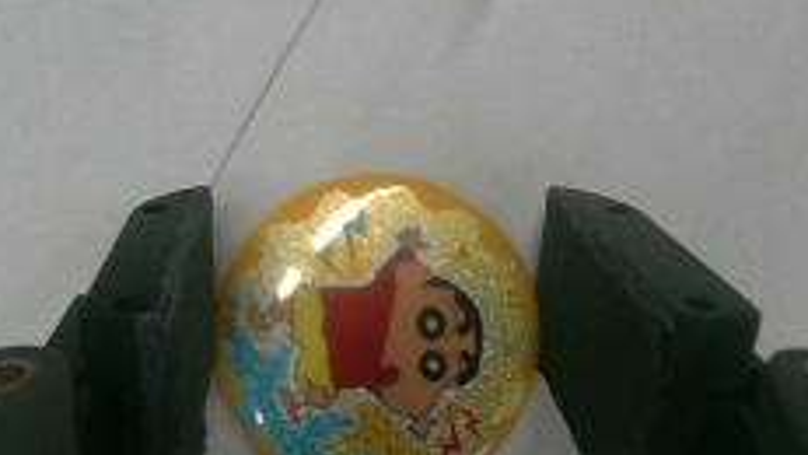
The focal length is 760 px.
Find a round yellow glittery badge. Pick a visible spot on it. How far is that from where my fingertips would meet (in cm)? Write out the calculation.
Where the fingertips would meet: at (362, 289), depth: about 10.8 cm
Round yellow glittery badge: at (383, 337), depth: about 9.2 cm
Forward = object depth - fingertip depth = 9.2 - 10.8 = -1.6 cm
Right of the fingertips: about 0.2 cm
Down from the fingertips: about 0.6 cm
Total distance = sqrt(forward^2 + right^2 + down^2) = sqrt((-1.6)^2 + 0.2^2 + 0.6^2) = 1.7 cm
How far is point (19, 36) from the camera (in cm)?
10.5
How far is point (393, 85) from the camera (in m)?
0.11
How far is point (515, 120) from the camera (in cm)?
10.7
